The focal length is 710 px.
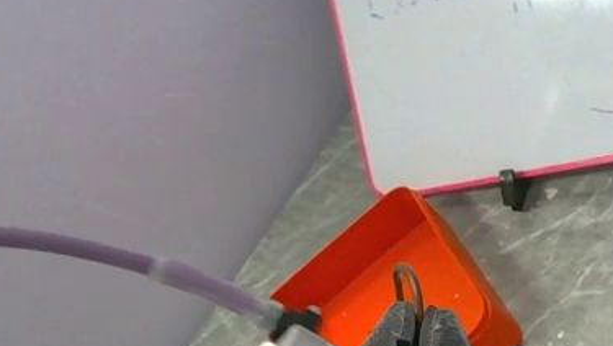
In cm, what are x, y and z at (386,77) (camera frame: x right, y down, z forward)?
(7.9, -9.1, 68.7)

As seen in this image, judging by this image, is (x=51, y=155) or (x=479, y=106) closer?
(x=479, y=106)

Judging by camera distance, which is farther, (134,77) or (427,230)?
(134,77)

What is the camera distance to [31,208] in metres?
0.716

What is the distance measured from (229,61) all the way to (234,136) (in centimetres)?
8.0

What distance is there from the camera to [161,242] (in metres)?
0.790

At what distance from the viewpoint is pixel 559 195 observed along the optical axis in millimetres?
584

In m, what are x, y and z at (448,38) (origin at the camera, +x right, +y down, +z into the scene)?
(0.127, -0.120, 0.630)

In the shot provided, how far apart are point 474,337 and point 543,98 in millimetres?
208

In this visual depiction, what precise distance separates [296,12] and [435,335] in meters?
0.735

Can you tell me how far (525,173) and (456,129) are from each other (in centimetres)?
8.0

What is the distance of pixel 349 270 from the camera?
0.684m

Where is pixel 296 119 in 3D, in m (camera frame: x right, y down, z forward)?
(-0.007, -0.060, 0.851)

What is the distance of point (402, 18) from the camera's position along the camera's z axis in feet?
2.181

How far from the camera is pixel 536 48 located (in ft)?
1.858

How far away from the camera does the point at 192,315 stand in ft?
2.700

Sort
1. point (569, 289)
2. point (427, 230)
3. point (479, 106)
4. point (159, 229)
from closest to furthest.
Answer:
point (569, 289), point (479, 106), point (427, 230), point (159, 229)

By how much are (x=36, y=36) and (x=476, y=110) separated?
0.392 meters

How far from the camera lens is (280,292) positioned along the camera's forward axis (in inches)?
26.57

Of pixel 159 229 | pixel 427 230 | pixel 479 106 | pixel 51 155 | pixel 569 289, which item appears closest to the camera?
pixel 569 289

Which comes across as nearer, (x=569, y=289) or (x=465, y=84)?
(x=569, y=289)

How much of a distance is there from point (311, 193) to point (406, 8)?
0.252 m

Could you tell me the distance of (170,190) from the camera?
0.786 m
